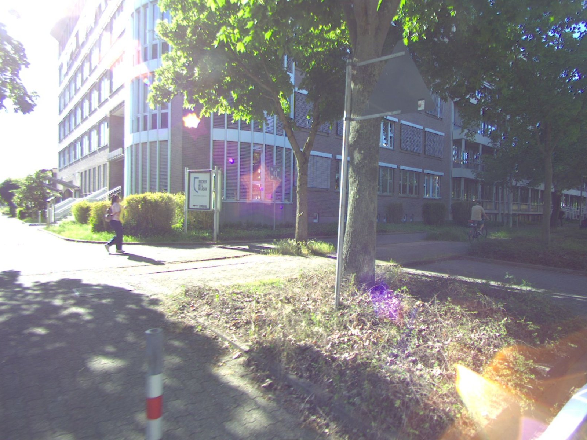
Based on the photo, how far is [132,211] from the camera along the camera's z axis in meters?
12.9

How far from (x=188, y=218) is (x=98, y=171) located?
21.6m

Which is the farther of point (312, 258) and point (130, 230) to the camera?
point (130, 230)

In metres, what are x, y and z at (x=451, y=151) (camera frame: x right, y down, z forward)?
(14.96, -6.28, 34.52)

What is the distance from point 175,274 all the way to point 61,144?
48.6m

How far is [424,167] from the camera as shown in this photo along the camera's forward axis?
31.5m

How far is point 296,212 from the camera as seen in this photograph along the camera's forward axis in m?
22.3

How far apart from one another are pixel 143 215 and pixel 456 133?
31.2m

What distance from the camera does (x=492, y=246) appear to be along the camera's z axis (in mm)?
11340

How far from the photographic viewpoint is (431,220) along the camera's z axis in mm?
24235

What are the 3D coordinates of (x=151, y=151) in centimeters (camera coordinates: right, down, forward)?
(-749, -347, 1914)

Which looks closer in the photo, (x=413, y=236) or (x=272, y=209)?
(x=413, y=236)

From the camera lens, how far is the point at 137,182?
65.6ft

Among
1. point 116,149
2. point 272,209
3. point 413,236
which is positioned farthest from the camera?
point 116,149

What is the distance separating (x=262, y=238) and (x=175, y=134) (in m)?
8.15

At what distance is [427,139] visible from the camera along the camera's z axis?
32.0m

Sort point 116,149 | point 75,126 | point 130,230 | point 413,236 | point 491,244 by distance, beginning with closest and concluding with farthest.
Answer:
point 491,244, point 130,230, point 413,236, point 116,149, point 75,126

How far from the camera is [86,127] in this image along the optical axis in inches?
1324

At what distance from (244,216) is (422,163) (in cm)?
1893

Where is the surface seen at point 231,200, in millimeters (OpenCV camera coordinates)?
(-3200, -947, 18717)

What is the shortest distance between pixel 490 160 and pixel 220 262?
18115 millimetres

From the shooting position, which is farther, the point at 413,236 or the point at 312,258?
the point at 413,236

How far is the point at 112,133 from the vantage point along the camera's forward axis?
92.5ft
